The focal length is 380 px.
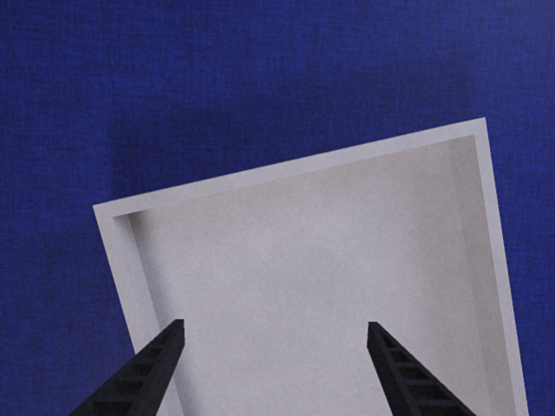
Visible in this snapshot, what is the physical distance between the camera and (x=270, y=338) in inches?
9.21

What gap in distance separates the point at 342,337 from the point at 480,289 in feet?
0.299

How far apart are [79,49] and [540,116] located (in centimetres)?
28.1

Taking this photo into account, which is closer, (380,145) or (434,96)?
(380,145)

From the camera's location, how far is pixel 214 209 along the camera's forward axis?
222 mm

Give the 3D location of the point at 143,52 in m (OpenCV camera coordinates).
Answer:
(-0.075, -0.087, 0.211)

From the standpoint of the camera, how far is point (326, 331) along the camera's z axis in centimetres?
23.8

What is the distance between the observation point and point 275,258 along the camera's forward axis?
22.9cm

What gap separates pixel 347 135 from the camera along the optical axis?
0.229m

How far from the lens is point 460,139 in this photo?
0.221m

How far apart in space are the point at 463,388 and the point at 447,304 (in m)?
0.061

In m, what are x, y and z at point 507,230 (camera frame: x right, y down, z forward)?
(0.151, 0.015, 0.248)

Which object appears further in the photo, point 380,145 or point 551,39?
point 551,39

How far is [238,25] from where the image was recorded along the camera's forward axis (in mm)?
215

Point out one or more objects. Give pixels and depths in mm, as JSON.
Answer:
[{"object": "tray", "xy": [323, 277], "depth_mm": 234}]

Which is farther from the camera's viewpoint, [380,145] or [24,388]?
[24,388]

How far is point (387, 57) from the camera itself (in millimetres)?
227

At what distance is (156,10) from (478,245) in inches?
9.08
